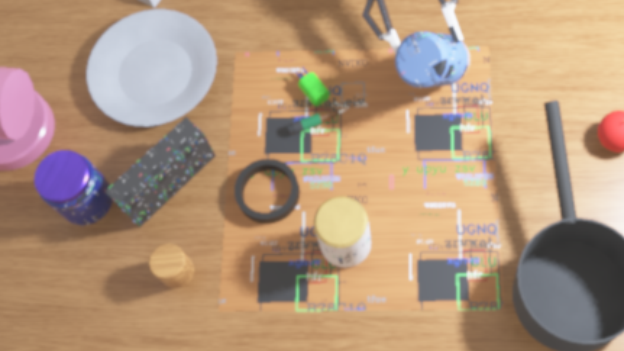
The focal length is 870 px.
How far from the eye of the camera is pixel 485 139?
1.33 m

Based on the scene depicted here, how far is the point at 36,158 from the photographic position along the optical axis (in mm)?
1397

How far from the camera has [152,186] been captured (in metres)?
1.28

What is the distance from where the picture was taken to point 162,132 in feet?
4.56

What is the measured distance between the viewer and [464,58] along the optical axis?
127.7 cm

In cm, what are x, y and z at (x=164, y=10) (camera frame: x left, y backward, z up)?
(24.1, -144.2, 26.9)

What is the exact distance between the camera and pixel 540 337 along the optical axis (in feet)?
3.87

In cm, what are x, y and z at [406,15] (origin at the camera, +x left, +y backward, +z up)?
(-15.4, -141.9, 26.2)

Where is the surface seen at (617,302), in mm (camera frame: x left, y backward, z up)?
(-431, -1214, -179)

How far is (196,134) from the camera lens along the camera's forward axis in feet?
4.21

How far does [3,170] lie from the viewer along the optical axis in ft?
4.57

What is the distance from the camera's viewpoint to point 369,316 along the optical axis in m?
1.25
